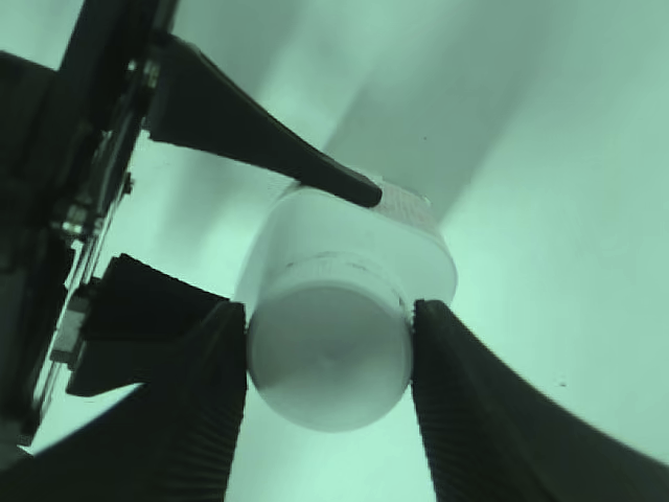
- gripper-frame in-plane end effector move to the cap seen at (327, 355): Left: 0.1 cm / down: 0.1 cm
